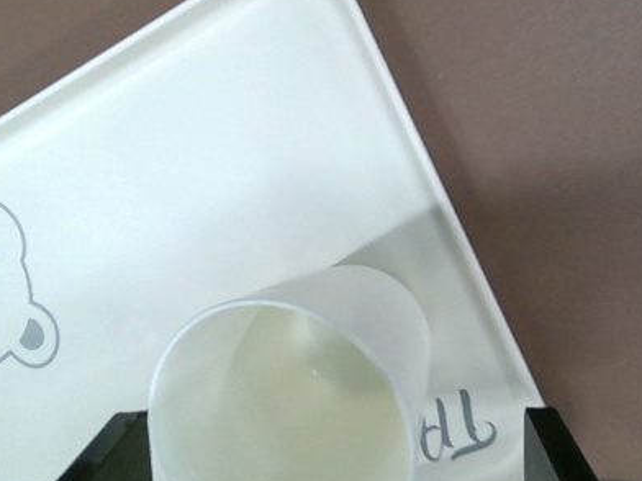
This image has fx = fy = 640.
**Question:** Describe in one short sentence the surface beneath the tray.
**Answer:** The tray rests on a plain brown surface.

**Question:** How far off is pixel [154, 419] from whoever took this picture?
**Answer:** 18.8 cm

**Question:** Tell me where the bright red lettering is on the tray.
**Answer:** The lettering is grey, not red; it's right of the cup.

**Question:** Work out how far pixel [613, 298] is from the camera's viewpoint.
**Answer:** 21.8 cm

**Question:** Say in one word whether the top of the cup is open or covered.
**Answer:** Open

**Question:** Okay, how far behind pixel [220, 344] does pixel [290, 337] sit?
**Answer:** 4.1 cm

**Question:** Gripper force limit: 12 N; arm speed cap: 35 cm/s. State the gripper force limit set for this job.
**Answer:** The gripper force limit is 12 N.

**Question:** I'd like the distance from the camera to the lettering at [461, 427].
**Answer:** 24.3 cm

